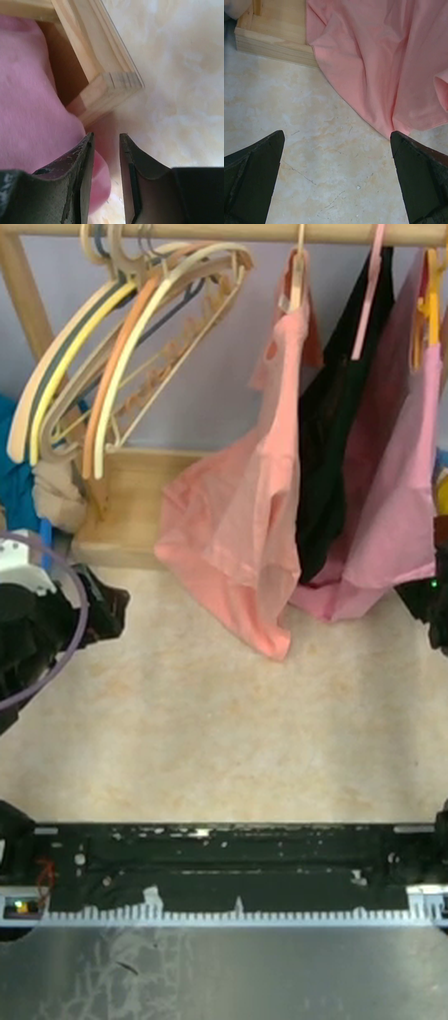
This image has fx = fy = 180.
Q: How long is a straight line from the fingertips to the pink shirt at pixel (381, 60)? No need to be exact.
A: about 31 centimeters
